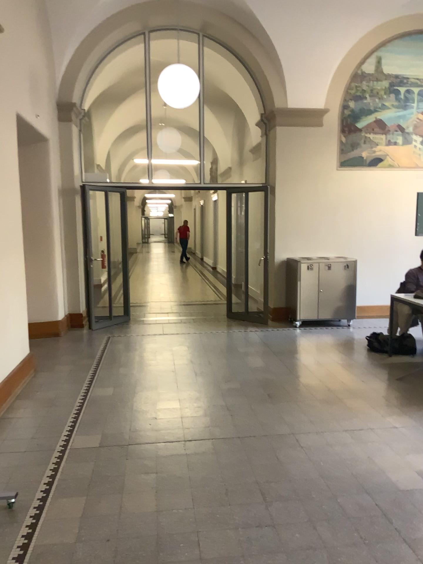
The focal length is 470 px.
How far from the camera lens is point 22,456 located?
3.13 meters

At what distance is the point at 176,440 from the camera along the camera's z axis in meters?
3.34

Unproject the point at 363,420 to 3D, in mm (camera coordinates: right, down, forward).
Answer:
(1191, 1130, 3635)

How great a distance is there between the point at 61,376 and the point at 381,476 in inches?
123

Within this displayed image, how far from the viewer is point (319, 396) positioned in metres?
4.13

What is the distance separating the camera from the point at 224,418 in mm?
3711

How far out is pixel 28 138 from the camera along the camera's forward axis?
15.6 ft

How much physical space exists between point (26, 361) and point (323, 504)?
314cm

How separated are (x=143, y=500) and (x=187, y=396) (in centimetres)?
156

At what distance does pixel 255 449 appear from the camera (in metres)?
3.20

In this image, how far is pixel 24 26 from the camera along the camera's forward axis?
4.55 m

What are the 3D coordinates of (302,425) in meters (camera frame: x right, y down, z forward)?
(0.70, 1.14, 3.57)

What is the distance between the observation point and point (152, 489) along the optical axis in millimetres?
2736

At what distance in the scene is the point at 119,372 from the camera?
15.7 feet

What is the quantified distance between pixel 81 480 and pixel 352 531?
158cm

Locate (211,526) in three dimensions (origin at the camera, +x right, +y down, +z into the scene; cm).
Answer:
(0, 129, 240)
